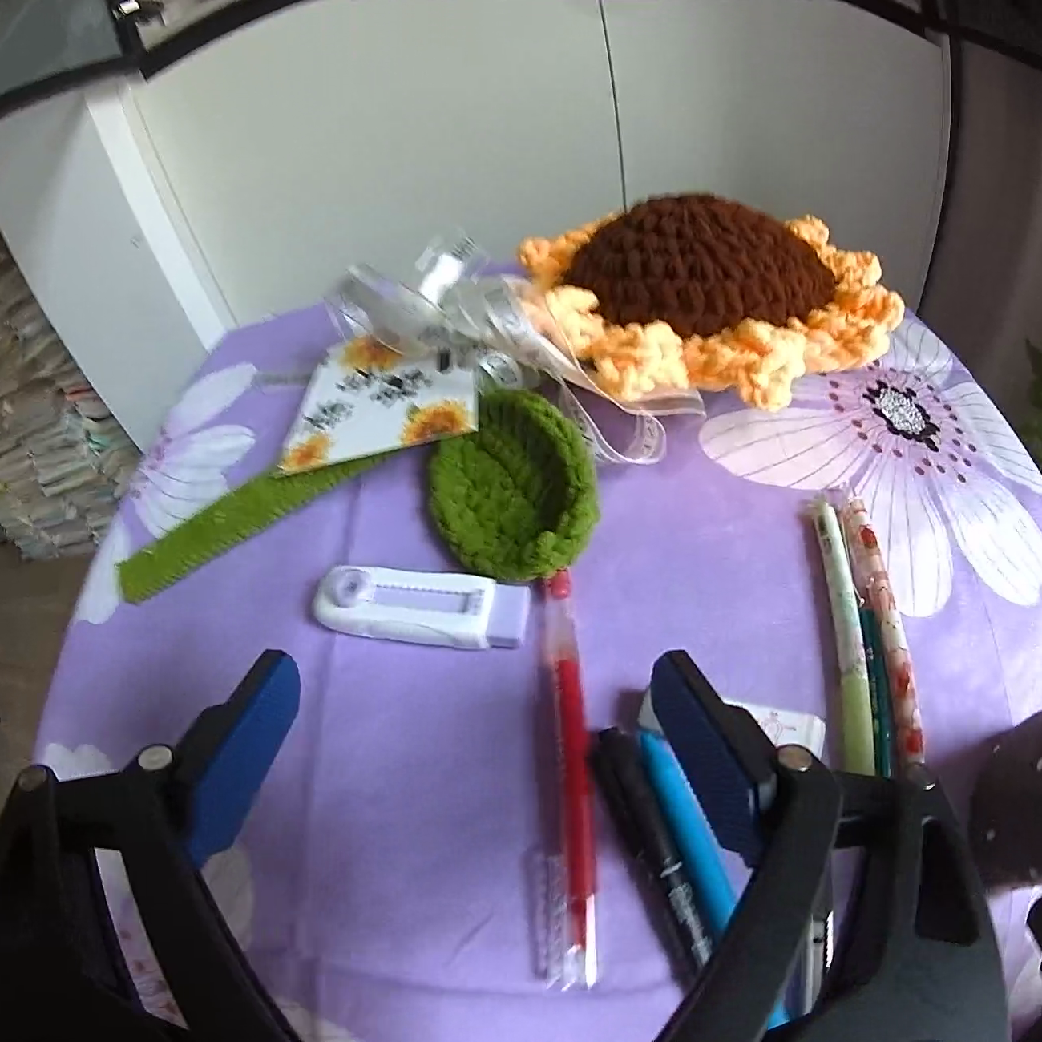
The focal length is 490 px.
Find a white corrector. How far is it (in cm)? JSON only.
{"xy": [420, 614], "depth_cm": 16.3}
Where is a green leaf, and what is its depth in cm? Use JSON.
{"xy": [512, 498], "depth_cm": 18.6}
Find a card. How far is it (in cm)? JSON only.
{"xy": [384, 409], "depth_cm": 20.3}
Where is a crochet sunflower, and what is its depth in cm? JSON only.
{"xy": [704, 305], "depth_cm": 16.8}
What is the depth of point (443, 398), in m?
0.19
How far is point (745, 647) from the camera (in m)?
0.15
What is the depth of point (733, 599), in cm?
15.8
